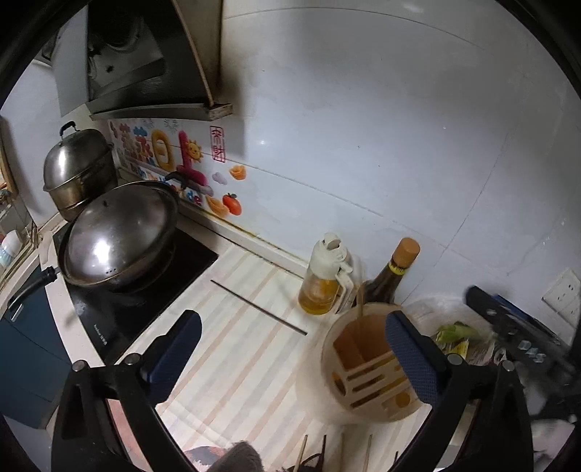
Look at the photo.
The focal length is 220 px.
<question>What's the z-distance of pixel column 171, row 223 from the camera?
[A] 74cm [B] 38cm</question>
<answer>B</answer>
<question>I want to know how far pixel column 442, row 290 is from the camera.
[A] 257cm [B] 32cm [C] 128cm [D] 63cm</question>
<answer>B</answer>
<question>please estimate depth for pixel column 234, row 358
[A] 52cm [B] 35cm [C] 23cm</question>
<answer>B</answer>
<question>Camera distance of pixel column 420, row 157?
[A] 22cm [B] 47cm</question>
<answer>A</answer>
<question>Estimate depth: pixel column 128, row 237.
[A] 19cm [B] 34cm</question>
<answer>B</answer>
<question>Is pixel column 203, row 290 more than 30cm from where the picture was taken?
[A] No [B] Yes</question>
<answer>B</answer>
